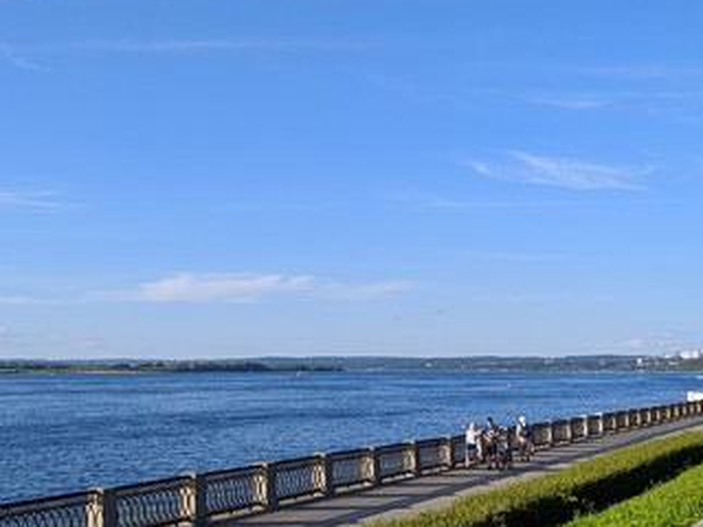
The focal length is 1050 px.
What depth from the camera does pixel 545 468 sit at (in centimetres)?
2988

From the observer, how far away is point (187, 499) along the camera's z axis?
61.9 ft

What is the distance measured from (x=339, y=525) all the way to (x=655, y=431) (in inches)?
1264

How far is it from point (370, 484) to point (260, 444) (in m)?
32.6

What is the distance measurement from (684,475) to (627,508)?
6159 mm

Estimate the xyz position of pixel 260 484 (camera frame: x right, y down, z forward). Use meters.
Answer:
(-1.86, 4.53, 21.05)

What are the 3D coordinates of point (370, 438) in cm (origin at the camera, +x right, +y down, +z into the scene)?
(106, 1038, 6166)

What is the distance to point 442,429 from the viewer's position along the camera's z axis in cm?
7316

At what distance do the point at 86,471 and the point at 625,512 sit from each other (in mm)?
32558

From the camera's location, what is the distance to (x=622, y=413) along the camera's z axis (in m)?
49.1

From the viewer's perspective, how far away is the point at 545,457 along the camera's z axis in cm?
3426

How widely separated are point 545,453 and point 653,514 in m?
22.6

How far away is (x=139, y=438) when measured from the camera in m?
62.8

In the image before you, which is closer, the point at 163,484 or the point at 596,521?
the point at 596,521

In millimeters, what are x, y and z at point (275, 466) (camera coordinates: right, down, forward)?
(-1580, 4251, 21528)

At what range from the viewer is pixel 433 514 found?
1409cm

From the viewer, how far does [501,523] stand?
1424 cm

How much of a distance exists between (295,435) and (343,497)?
41617mm

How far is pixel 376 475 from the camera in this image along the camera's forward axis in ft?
84.8
